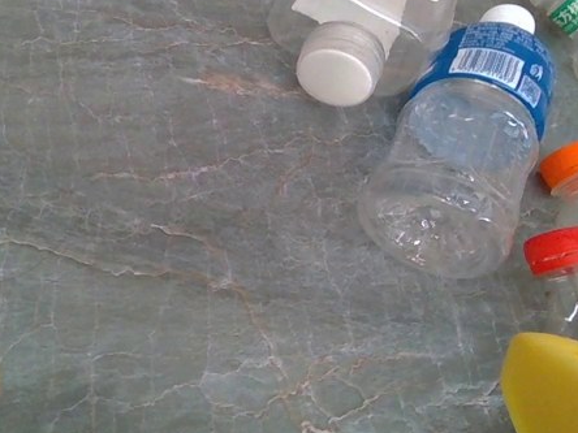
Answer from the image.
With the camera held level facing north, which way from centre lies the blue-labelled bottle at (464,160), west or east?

east

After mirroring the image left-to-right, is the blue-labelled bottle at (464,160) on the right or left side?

left

